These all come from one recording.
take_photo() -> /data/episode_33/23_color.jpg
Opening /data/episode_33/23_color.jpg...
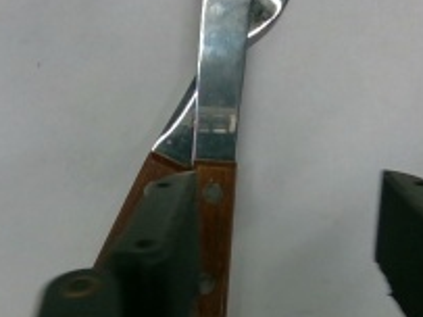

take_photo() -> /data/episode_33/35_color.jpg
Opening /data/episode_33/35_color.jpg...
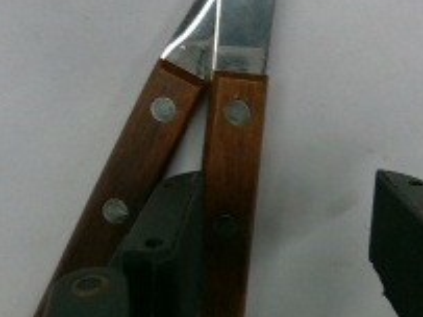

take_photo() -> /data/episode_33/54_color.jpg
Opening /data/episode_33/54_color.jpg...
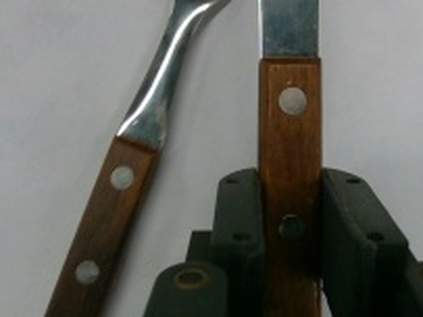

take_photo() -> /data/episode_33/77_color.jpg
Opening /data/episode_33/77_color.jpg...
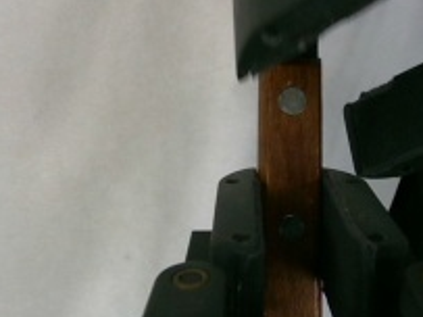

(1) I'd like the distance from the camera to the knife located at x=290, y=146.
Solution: around 8.6 centimetres
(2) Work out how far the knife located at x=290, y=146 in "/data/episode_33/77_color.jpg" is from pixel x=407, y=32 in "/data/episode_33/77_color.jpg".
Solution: around 11.6 centimetres
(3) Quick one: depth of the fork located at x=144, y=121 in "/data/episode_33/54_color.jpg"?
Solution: around 13.1 centimetres
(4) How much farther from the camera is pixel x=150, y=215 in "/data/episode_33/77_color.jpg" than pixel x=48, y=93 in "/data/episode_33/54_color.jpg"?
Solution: 3.2 centimetres
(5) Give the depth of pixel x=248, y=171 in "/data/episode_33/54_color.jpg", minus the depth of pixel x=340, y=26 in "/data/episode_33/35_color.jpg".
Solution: -2.0 centimetres
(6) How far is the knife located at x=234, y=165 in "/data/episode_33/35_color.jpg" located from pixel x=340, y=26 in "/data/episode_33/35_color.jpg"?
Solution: around 4.9 centimetres
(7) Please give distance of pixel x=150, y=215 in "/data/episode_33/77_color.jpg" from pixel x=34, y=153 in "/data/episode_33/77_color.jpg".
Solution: around 4.5 centimetres
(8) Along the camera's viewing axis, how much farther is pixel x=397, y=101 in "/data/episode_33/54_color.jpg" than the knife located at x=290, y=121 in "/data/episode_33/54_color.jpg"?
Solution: around 4.8 centimetres
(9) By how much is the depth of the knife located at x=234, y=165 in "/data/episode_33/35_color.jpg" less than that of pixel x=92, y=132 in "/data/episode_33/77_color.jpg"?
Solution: 6.6 centimetres
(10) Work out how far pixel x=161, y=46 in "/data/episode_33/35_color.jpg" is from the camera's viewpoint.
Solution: around 11.5 centimetres
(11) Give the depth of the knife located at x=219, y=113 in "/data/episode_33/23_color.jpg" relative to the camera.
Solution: around 14.1 centimetres
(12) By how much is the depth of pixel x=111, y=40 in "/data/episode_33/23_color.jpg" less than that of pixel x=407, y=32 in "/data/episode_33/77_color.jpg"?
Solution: 2.8 centimetres
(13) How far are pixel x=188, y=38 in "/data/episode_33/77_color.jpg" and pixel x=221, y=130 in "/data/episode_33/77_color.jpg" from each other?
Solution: around 3.4 centimetres
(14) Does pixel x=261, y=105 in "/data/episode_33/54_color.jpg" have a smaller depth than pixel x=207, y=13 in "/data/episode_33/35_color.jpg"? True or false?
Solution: true
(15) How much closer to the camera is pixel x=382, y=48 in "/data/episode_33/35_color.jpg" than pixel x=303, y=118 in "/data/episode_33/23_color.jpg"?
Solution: 3.0 centimetres
